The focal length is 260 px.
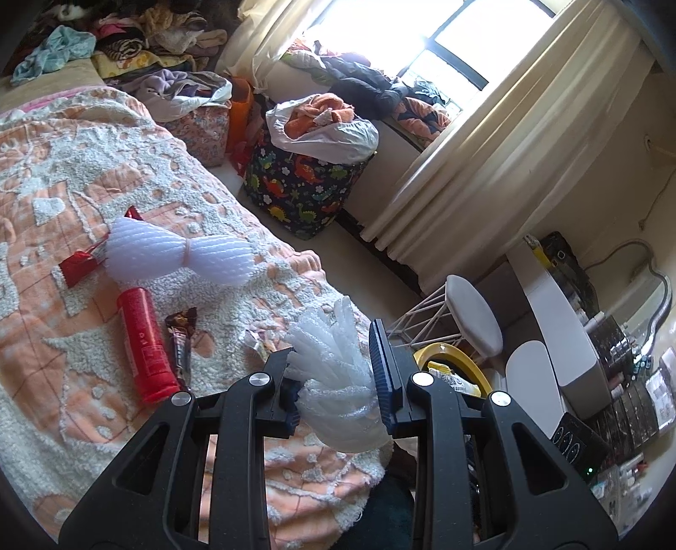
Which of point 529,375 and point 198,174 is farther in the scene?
point 529,375

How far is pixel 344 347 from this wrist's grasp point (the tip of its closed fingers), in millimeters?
32

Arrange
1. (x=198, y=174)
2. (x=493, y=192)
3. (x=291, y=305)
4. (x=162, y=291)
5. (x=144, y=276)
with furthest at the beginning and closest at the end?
(x=493, y=192), (x=198, y=174), (x=291, y=305), (x=162, y=291), (x=144, y=276)

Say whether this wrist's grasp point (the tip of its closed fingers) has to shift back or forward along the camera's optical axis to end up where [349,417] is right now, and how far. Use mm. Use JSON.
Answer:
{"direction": "back", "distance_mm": 59}

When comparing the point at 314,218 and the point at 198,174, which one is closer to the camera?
the point at 198,174

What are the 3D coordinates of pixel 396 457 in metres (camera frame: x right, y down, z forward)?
(0.074, 0.235, 0.260)

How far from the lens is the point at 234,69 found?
3.504 feet

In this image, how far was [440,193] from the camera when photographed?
113.3 centimetres

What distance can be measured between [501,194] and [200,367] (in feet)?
4.313

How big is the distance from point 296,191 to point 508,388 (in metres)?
1.080

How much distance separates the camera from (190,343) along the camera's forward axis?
7.22 inches

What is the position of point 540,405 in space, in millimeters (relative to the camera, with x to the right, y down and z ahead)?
(542, 361, 464)

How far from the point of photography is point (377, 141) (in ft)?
3.464

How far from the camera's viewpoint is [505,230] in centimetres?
108.1

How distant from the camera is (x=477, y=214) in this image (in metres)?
1.136

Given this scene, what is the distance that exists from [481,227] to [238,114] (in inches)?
54.16

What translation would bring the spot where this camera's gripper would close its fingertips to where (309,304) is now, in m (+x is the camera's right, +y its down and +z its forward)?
(-0.033, 0.007, 0.178)

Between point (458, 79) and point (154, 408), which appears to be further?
point (458, 79)

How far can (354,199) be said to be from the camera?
1.382 meters

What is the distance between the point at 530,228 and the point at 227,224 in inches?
53.09

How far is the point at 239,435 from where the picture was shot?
0.053 m

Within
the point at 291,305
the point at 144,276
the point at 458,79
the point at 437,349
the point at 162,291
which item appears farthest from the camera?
the point at 458,79

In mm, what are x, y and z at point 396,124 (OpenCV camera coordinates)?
(302, -749, 1169)

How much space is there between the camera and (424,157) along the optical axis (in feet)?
3.536

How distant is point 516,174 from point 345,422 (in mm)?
1331

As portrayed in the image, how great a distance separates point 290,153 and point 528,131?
110.2cm

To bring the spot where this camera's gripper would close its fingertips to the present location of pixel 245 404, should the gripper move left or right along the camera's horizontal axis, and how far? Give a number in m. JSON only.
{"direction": "left", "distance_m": 0.026}
